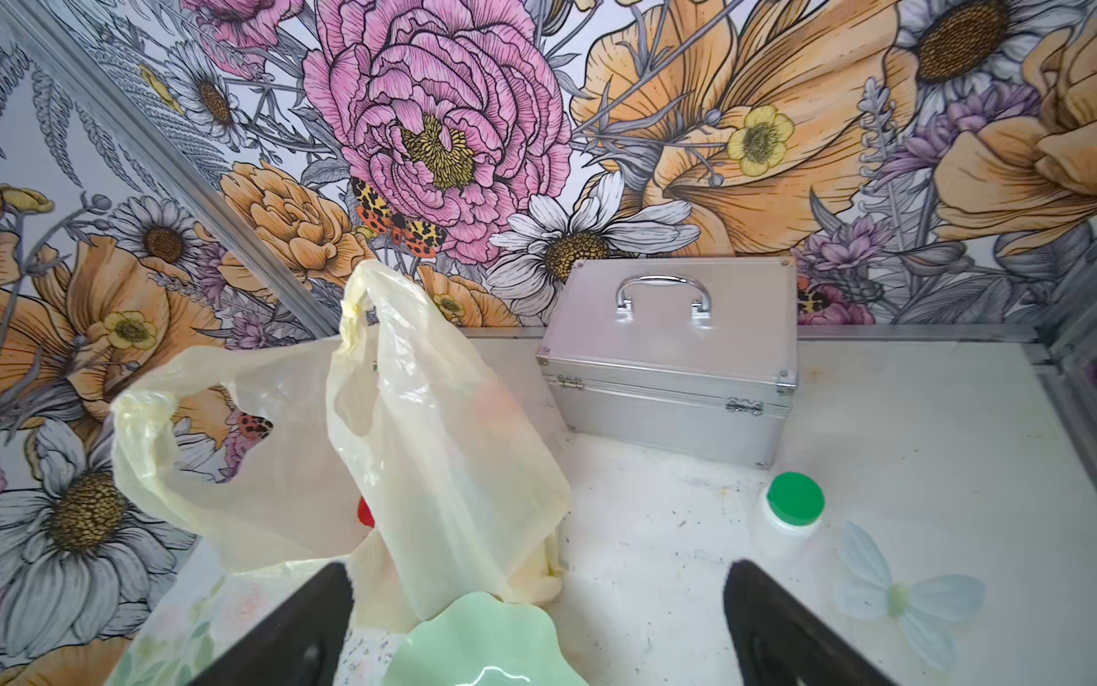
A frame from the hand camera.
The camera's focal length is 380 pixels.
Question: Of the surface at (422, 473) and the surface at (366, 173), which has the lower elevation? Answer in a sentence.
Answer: The surface at (422, 473) is lower.

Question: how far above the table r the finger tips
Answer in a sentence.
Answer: The tips are 37.7 cm up.

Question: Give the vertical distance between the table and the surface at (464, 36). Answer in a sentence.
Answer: It's 39.8 cm up.

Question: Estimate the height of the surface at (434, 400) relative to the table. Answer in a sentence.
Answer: It's 27.4 cm up.

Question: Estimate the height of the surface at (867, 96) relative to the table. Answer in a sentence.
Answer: Its height is 27.0 cm.

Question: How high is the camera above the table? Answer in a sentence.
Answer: The camera is at 47.7 cm.

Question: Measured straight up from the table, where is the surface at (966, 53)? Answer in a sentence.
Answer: It's 28.7 cm up.

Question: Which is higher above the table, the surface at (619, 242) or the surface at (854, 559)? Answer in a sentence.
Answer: The surface at (619, 242) is higher.

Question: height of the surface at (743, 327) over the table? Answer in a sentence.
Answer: Its height is 16.2 cm.

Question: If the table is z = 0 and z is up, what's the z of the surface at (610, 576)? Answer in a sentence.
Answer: Its height is 0.0 cm.

